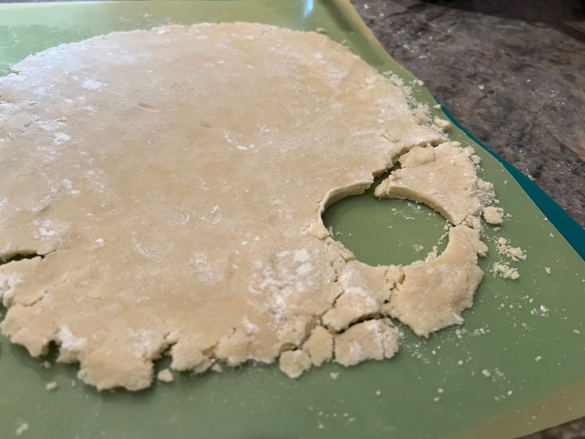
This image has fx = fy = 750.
<question>Need the closer of pixel (462,345) and pixel (309,25) to the camera. Tell me briefly.</question>
<answer>It looks like pixel (462,345) is nearer.</answer>
<question>Let me know the depth of the dough scrap at (439,181). Tell me briefly.</question>
<answer>It's 39.6cm away.</answer>
<question>From the camera's viewpoint, is pixel (542,204) closer in than pixel (152,349)? Return a boolean.</question>
<answer>False</answer>
<question>Depth to the dough crumb at (366,342), please. Tell me briefly.</question>
<answer>Roughly 33.2cm.</answer>
